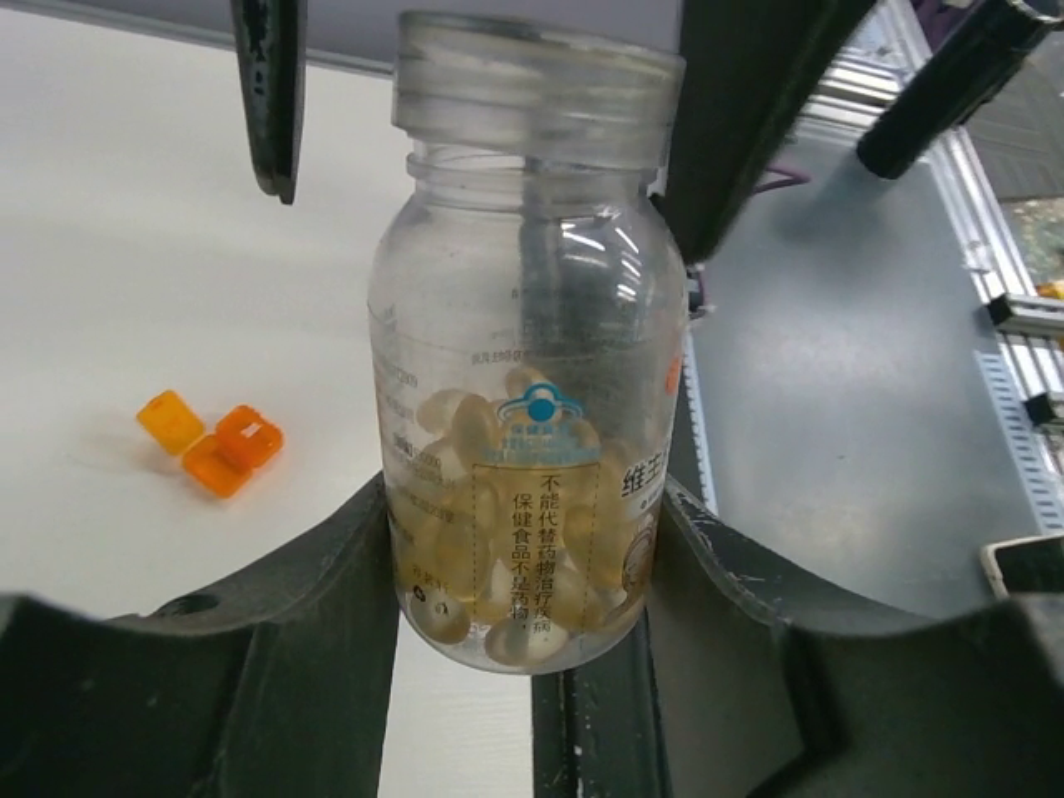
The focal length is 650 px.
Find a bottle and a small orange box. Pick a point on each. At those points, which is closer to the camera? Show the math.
Bottle: pixel (529, 286), depth: about 8.6 cm
Small orange box: pixel (168, 419), depth: about 41.9 cm
Compare the depths: 8.6 < 41.9
Closer to the camera: bottle
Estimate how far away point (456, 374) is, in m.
0.092
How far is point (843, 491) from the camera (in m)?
0.567
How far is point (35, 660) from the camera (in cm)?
4.2
